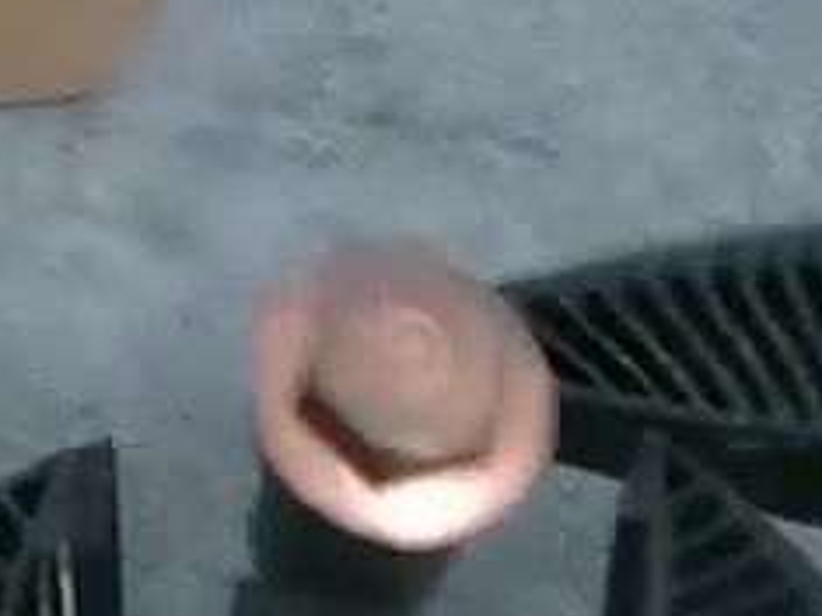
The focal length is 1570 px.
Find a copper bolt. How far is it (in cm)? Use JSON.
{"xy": [407, 400], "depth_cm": 11.1}
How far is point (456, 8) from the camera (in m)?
0.45
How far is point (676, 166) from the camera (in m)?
0.44
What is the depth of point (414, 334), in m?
0.11
